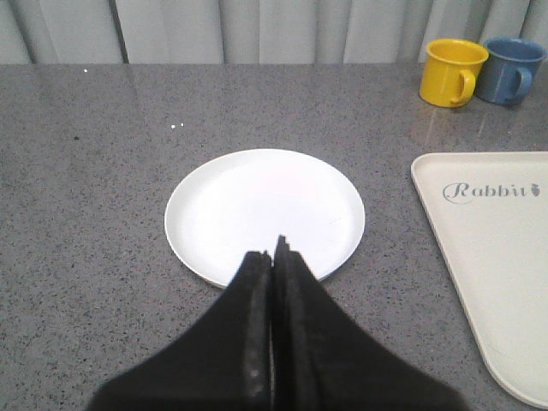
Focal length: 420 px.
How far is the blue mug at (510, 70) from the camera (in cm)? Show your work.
Physical span ≈ 9.3 cm
Edges: (504, 105), (517, 37)
Apparent span = √((517 - 504)² + (105 - 37)²) = 69 px
Distance = focal length · physical span / apparent span = 420 · 9.3 / 69 = 56.6 cm
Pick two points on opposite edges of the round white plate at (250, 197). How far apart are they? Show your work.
Physical span ≈ 18.4 cm
Edges: (164, 223), (363, 208)
Apparent span = √((363 - 164)² + (223 - 208)²) = 200 px
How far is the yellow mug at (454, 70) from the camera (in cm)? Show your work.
Physical span ≈ 9.1 cm
Edges: (449, 107), (459, 40)
Apparent span = √((459 - 449)² + (107 - 40)²) = 68 px
Distance = focal length · physical span / apparent span = 420 · 9.1 / 68 = 56.2 cm
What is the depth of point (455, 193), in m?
0.43
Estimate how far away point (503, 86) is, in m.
0.55
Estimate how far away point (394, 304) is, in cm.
33.6
